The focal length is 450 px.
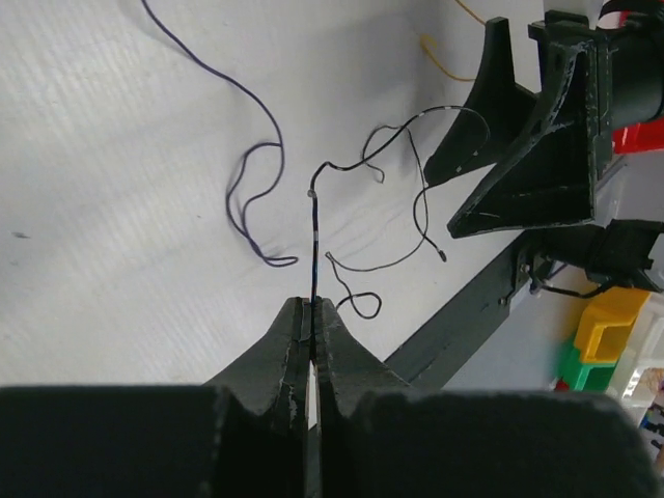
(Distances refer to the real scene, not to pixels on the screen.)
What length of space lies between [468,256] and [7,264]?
0.435 meters

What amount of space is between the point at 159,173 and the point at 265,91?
0.265ft

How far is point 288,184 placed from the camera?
0.302 meters

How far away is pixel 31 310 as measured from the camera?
21.7cm

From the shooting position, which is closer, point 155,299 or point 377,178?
point 155,299

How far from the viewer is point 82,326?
237mm

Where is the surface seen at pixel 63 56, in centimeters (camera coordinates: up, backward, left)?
(8.6, -19.4, 11.9)

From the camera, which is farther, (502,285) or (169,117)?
(502,285)

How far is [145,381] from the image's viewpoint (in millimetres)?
275

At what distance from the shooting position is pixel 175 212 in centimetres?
25.3

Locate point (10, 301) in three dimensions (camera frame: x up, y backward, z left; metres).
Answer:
(-0.025, -0.209, 0.156)

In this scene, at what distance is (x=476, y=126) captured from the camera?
1.137 feet

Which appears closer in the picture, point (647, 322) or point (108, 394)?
point (108, 394)

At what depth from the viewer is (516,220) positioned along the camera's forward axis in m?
0.280

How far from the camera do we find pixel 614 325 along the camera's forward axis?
2.963ft

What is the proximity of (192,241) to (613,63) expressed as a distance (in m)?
0.267

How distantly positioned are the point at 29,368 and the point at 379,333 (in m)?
0.293
